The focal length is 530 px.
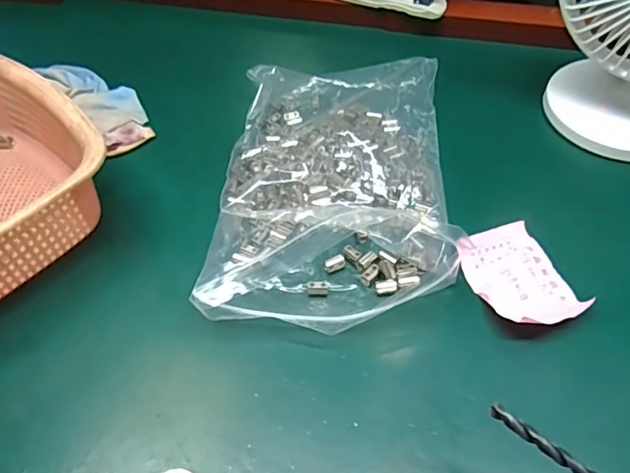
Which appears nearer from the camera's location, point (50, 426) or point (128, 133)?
point (50, 426)

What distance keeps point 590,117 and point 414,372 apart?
0.300 metres

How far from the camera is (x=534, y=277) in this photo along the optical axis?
0.372 metres

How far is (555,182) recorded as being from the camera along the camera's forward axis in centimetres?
44.9

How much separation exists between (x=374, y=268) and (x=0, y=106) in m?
0.362

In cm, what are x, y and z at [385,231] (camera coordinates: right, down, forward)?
(5.3, -0.4, 39.6)

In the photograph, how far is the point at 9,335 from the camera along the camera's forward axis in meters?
0.361

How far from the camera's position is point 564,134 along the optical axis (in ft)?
1.554

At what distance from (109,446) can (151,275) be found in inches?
4.84

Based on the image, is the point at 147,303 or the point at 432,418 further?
the point at 147,303

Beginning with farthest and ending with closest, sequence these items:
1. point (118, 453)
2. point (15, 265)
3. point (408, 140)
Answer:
point (408, 140)
point (15, 265)
point (118, 453)

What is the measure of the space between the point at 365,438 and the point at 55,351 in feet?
0.685

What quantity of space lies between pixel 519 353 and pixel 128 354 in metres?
0.256

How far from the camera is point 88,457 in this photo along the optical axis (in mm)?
309

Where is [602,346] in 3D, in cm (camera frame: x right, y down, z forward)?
(19.0, 7.3, 34.5)

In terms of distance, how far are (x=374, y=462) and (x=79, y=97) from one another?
0.416m

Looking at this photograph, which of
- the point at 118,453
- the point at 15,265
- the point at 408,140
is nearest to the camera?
the point at 118,453

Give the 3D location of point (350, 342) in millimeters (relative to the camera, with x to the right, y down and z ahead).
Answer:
(24, 71, 352)

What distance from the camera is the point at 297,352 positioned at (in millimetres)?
349

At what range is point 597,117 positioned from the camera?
18.49 inches

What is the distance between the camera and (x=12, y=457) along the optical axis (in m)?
0.312

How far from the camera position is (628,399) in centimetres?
32.8

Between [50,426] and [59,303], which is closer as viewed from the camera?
[50,426]
